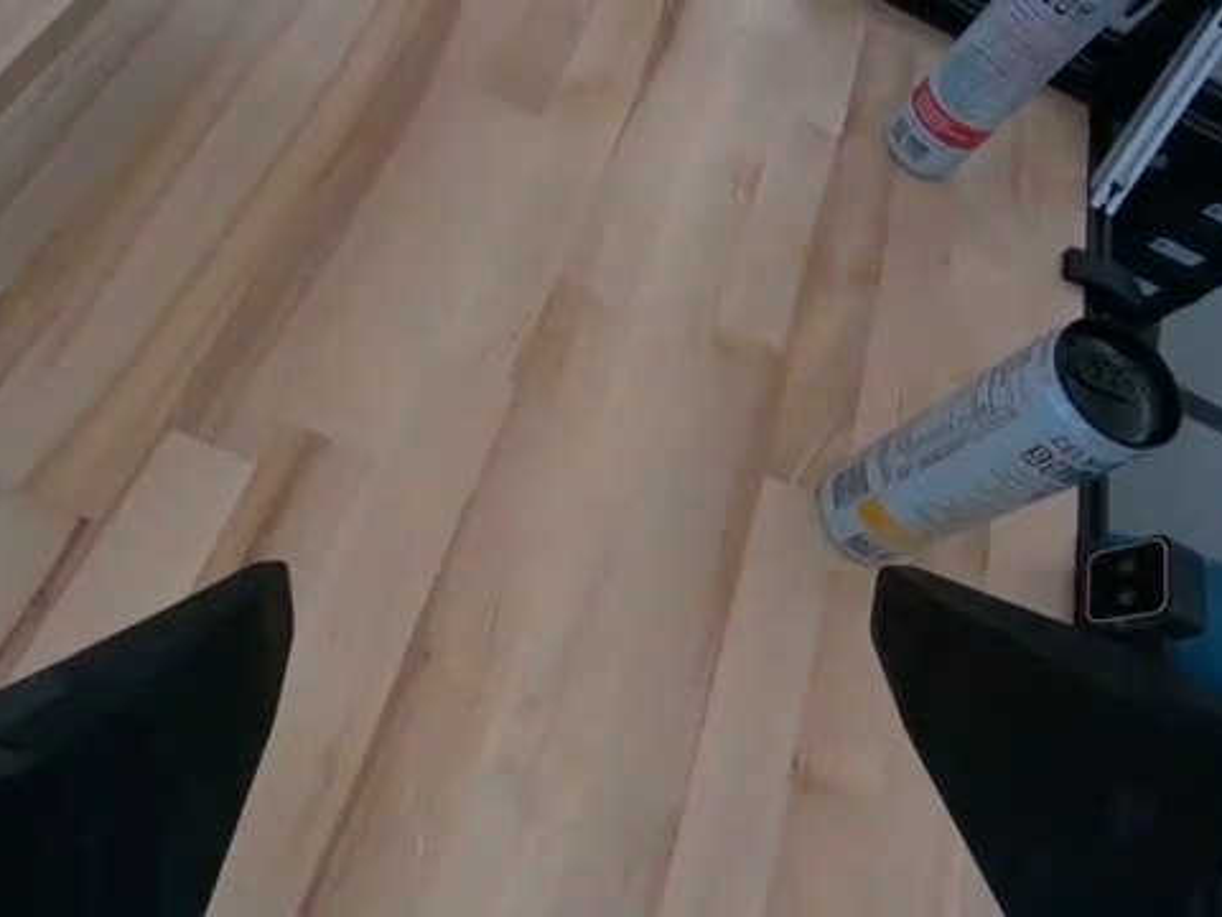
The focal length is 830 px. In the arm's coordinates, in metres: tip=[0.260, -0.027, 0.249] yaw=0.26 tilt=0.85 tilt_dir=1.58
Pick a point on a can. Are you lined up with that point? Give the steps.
Can: at (1067, 408)
Going straight down, the gripper lands at: (380, 795)
Offset right in the image ≈ 0.217 m
Offset up in the image ≈ 0.121 m
Image right, in the arm's axes = (cos(yaw), sin(yaw)) = (cos(0.26), sin(0.26)) = (0.966, 0.257)
Image up, in the arm's axes = (-sin(yaw), cos(yaw)) = (-0.257, 0.966)
Move = offset right · image right + offset up · image up = 0.217 · (0.966, 0.257) + 0.121 · (-0.257, 0.966) = (0.179, 0.173) m
Goal = tip + move = (0.260, -0.027) + (0.179, 0.173) = (0.439, 0.146) m
Length of the move = √(0.179² + 0.173²) = 0.249 m
Lined up (within 0.02 m)? 0.249 ≥ 0.02, so no
